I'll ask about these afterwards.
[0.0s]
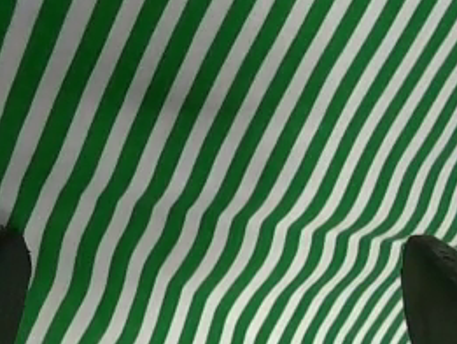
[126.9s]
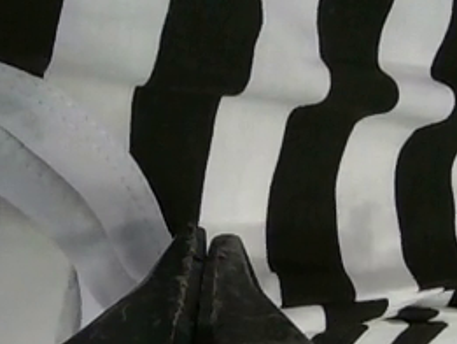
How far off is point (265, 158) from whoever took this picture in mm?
176 millimetres, roughly.
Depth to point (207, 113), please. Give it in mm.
It's roughly 160 millimetres from the lens.
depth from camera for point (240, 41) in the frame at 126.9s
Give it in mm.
Depth: 151 millimetres.
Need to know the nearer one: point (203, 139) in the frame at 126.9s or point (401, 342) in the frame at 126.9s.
Point (203, 139) in the frame at 126.9s is the nearer one.
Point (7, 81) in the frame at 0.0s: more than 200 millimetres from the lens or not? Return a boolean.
false
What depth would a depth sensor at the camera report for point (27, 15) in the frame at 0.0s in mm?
Roughly 130 millimetres.
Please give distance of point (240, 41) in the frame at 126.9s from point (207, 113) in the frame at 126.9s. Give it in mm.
That's roughly 19 millimetres.
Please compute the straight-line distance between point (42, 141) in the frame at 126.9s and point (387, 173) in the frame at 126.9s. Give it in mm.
Looks like 102 millimetres.
